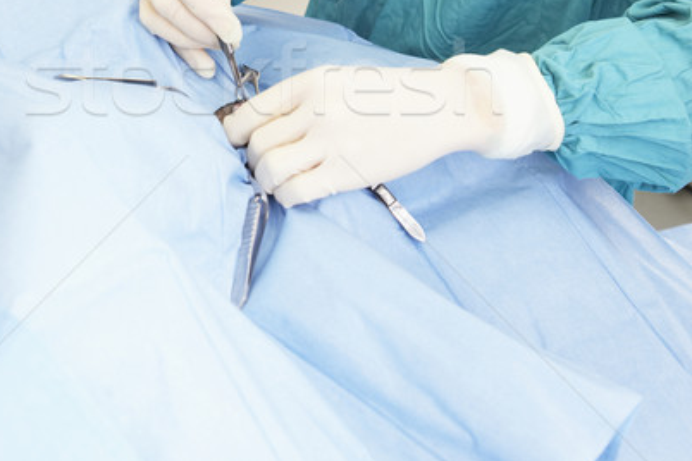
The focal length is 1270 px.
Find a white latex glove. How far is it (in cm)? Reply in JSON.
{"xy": [393, 122], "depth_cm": 83.0}
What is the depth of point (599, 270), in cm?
80.9
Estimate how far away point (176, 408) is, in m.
0.637
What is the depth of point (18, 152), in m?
0.695
